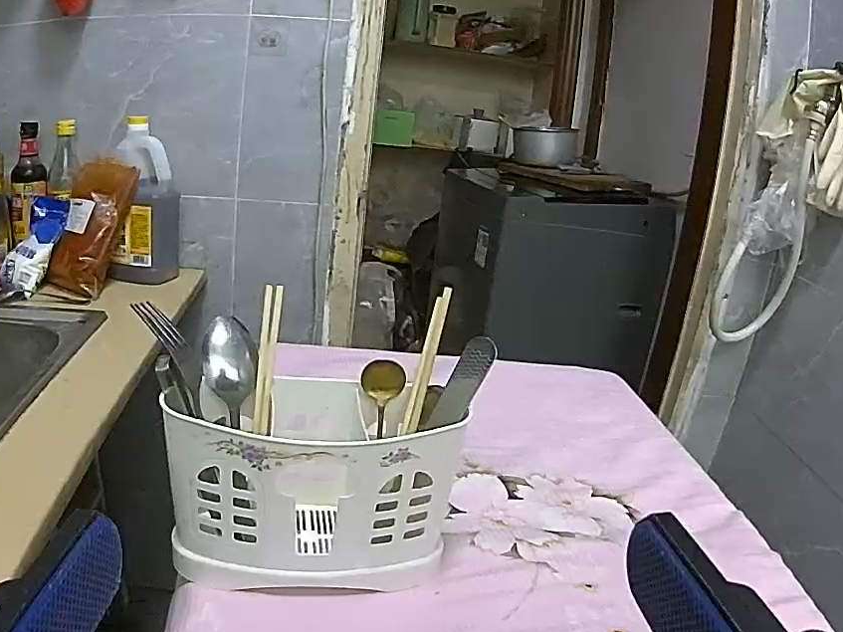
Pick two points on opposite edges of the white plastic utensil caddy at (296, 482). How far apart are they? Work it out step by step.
Physical size ~ 17.4 cm
Endpoints: (171, 482), (450, 484)
Size in pixels = sqrt((450 - 171)**2 + (484 - 482)**2) = 279 px
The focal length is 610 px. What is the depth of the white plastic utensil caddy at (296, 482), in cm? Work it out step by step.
Distance = focal length * physical size / size in pixels = 610 * 17.4 / 279 = 38.0 cm
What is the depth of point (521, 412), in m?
0.65
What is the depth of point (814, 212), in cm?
87.4
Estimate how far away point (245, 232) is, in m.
0.97
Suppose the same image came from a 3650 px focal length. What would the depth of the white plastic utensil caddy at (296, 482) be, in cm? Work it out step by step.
Distance = focal length * physical size / size in pixels = 3650 * 17.4 / 279 = 227.6 cm
